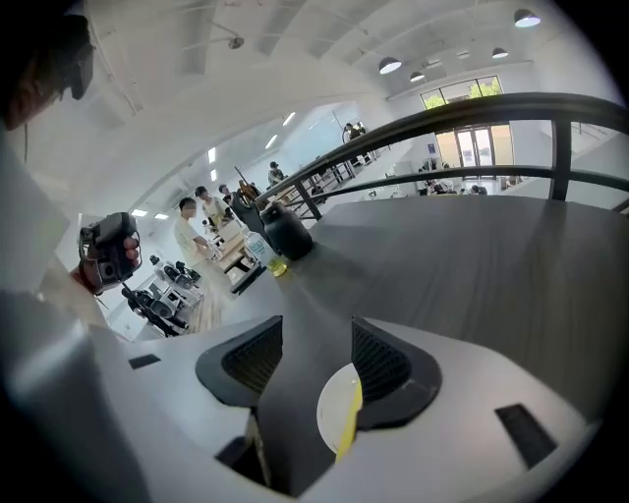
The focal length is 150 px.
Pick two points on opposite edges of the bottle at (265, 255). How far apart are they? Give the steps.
True span ~ 18.9 cm
Opposite edges: (246, 233), (281, 273)
Apparent span = sqrt((281 - 246)**2 + (273 - 233)**2) = 53 px
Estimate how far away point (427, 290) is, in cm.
22.8
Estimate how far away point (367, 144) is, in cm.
50.8
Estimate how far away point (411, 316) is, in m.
0.213
